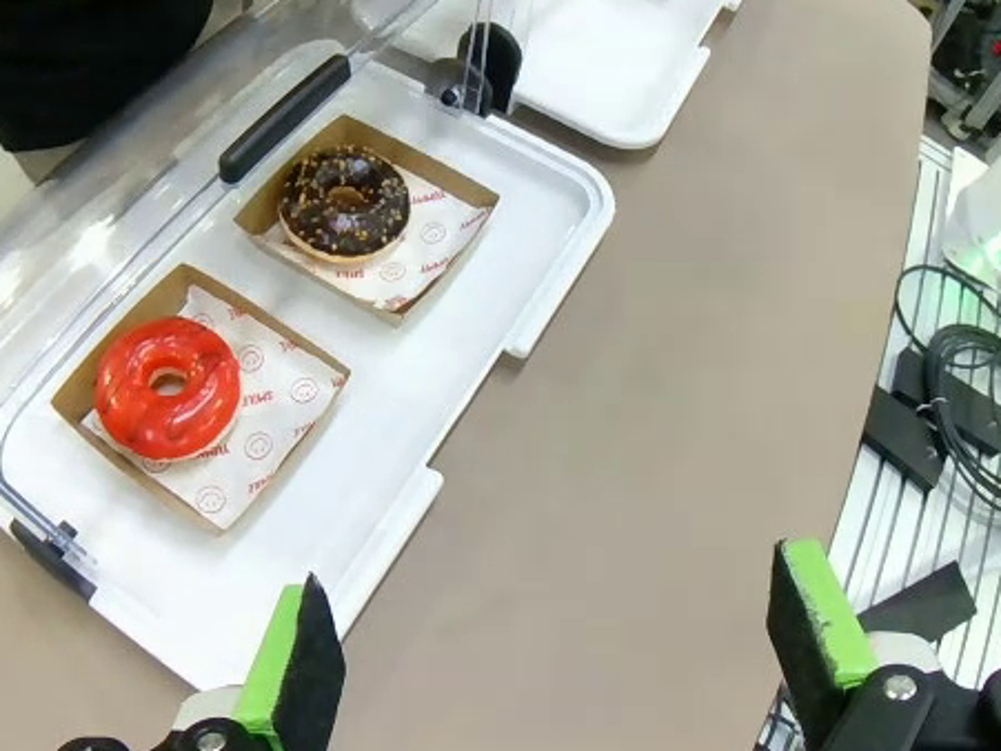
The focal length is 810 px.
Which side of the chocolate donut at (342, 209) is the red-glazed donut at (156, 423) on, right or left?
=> left
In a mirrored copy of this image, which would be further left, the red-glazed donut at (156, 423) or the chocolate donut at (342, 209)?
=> the chocolate donut
